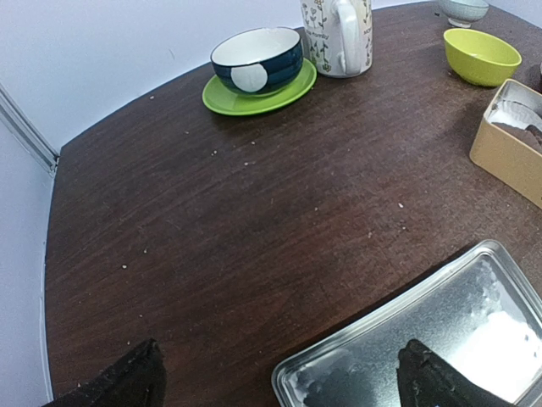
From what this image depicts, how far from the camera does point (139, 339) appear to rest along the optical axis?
0.20 metres

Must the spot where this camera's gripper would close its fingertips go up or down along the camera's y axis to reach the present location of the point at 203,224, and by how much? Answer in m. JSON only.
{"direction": "up", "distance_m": 0.042}

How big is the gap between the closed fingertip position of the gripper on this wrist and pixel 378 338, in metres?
0.10

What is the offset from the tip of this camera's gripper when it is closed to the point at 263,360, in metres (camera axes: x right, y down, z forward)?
(-0.011, 0.048, 0.082)

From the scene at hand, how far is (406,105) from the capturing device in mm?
290

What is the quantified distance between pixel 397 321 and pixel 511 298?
0.09 metres

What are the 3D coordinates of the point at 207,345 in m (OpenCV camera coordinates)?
(-0.051, 0.097, 0.187)

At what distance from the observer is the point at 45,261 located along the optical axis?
0.27 m

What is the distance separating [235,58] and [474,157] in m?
0.30

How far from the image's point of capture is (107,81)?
41.2cm

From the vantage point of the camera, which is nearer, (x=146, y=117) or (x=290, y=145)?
(x=290, y=145)

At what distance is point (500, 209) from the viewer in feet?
0.65

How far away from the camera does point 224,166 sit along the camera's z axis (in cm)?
28.5

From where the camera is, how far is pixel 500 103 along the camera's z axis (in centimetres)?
24.2

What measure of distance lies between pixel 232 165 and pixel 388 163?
0.501 ft

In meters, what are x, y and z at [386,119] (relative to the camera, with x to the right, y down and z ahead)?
(0.117, -0.099, 0.282)

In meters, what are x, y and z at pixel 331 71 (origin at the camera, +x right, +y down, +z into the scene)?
(0.068, -0.179, 0.330)

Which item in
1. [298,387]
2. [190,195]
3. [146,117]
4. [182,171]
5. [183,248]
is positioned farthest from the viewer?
[146,117]

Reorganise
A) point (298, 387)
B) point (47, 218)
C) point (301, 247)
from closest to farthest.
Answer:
point (298, 387) < point (301, 247) < point (47, 218)

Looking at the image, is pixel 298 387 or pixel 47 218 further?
pixel 47 218

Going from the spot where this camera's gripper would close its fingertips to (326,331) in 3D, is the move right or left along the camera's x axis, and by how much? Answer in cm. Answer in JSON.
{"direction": "right", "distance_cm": 3.1}

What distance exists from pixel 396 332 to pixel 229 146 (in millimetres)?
243

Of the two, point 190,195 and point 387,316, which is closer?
point 387,316

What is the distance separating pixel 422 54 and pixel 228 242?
39.2cm

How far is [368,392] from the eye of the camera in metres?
0.15

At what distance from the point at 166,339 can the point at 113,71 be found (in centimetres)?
45.6

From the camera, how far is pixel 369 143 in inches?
10.49
